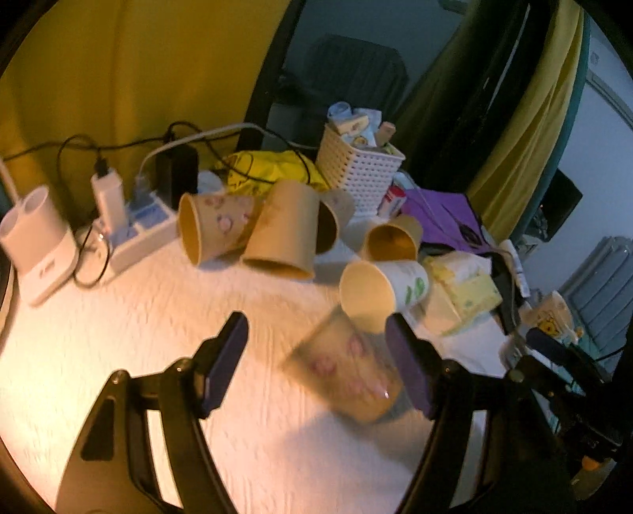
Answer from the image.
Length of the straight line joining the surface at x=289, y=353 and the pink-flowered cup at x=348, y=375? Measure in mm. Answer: Approximately 74 mm.
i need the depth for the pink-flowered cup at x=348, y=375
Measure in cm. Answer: Its depth is about 15.1 cm.
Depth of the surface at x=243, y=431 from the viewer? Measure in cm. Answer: 14.8 cm.
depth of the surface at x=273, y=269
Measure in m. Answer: 0.266 m.
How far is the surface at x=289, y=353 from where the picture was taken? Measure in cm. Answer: 20.8 cm or so.
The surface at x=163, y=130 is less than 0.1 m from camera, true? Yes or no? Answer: no
